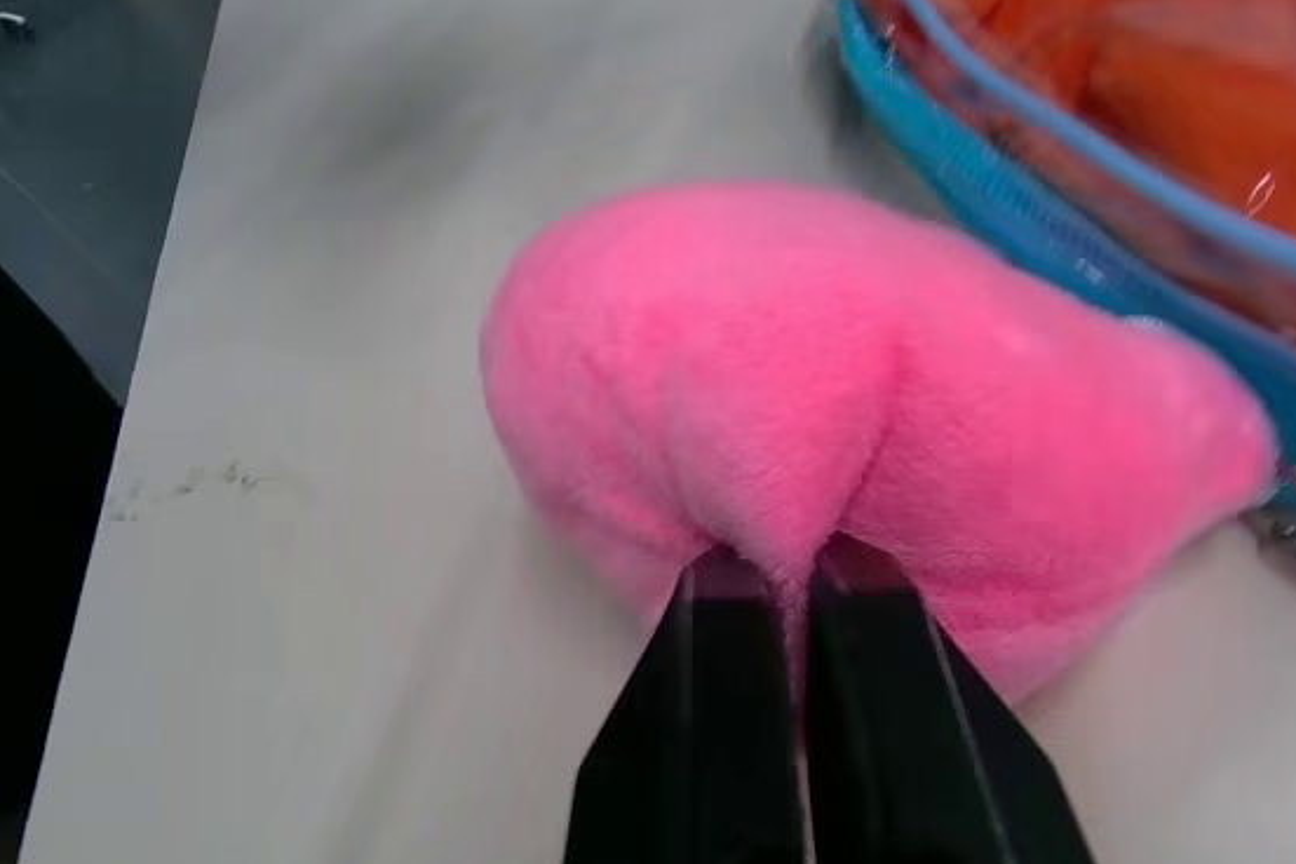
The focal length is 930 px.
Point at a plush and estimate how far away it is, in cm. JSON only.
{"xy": [754, 367], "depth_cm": 9.0}
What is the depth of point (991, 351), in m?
0.097
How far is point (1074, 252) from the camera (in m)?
0.141
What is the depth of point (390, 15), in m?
0.346
